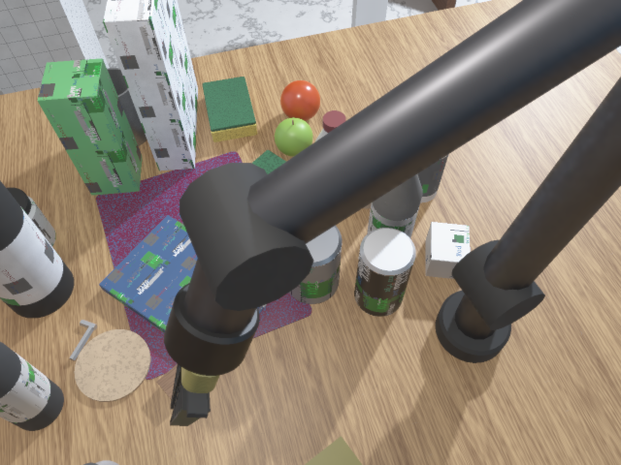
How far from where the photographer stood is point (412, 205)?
0.649 meters

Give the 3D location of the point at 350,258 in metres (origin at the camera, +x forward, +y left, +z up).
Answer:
(0.772, -0.057, -0.037)

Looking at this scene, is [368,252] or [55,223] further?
[55,223]

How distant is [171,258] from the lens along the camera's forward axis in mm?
754

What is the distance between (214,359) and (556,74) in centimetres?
28.9

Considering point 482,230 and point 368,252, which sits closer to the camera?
point 368,252

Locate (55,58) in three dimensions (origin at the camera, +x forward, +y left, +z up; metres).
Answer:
(1.687, 0.794, 0.543)

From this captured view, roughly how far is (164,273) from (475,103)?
542mm

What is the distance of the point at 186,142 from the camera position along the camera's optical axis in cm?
81.3

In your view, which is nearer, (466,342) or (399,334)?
(466,342)

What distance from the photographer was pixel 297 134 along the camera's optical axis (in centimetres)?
83.3

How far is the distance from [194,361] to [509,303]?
0.333m

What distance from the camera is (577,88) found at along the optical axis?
958mm

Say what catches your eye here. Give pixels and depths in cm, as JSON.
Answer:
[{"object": "coaster", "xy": [113, 365], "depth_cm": 68.2}, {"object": "box", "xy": [91, 125], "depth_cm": 71.5}]

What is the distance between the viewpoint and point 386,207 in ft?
2.137

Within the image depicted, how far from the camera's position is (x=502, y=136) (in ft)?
2.946

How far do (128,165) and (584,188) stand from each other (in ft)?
1.982

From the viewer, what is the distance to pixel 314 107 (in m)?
0.881
